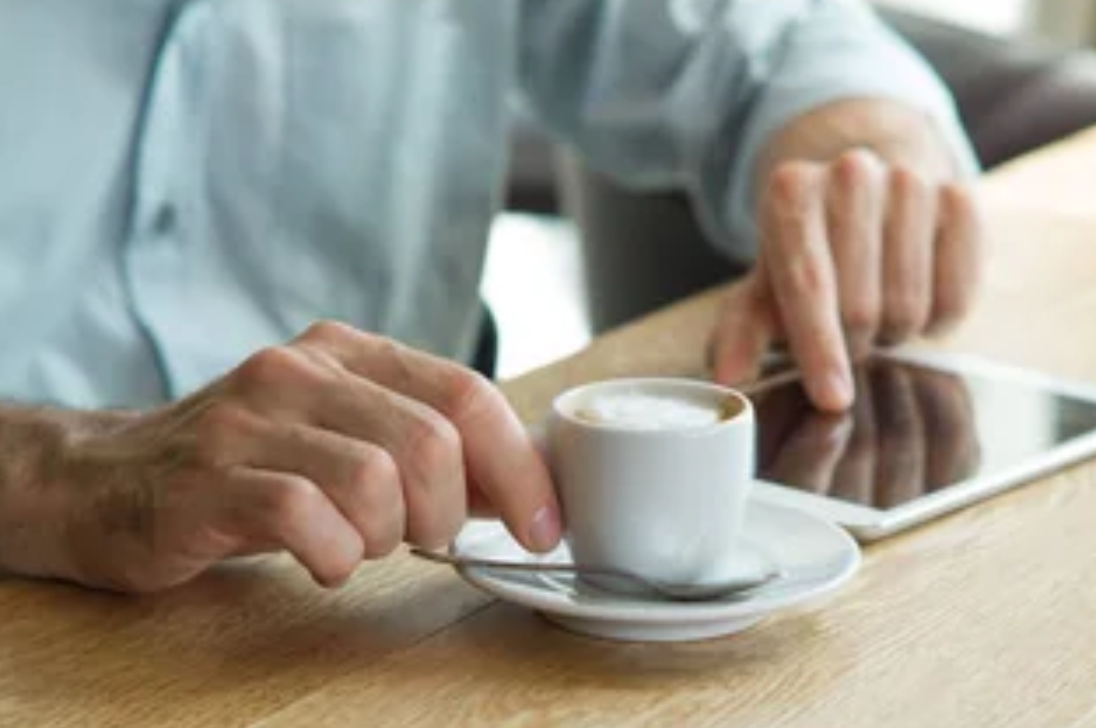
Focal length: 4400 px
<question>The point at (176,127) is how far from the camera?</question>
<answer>Estimated at 6 feet.</answer>
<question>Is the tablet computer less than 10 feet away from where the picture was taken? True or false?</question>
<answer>true</answer>
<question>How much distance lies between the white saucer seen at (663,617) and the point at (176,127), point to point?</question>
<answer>They're about 2 feet apart.</answer>
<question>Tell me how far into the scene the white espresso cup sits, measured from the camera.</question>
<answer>It's 4 feet away.</answer>
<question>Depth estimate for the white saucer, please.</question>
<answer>4 feet from the camera.</answer>
